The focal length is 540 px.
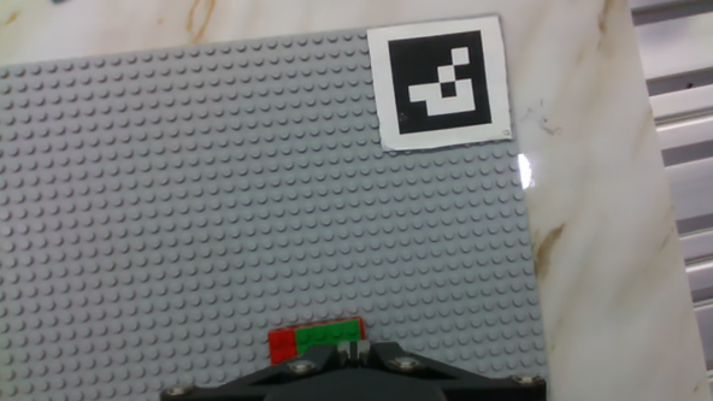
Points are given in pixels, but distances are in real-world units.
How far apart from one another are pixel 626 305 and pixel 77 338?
0.290 metres

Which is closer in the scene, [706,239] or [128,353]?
[128,353]

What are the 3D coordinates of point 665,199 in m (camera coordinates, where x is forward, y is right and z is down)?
(0.299, 0.170, -0.001)

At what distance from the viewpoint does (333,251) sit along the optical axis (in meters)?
0.285

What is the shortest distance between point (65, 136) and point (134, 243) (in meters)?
0.065

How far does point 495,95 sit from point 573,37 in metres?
0.055

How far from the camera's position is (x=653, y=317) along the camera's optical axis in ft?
0.974

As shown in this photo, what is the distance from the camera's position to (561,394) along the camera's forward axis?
11.52 inches

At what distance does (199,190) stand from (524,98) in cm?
18.0

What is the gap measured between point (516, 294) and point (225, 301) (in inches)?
6.04

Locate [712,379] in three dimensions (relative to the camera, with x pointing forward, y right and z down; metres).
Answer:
(0.299, 0.197, 0.099)

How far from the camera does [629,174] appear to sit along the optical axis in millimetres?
297

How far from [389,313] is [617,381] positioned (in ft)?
0.426

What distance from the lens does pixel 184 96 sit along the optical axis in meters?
0.282

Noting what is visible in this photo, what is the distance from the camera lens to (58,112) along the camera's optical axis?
10.98 inches

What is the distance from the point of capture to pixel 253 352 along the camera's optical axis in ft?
0.930

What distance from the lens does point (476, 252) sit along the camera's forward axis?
0.291 meters

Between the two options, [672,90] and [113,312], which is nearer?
[113,312]

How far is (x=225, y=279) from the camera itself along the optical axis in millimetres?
282

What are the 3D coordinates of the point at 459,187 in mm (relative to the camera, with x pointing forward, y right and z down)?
(290, 55, -7)
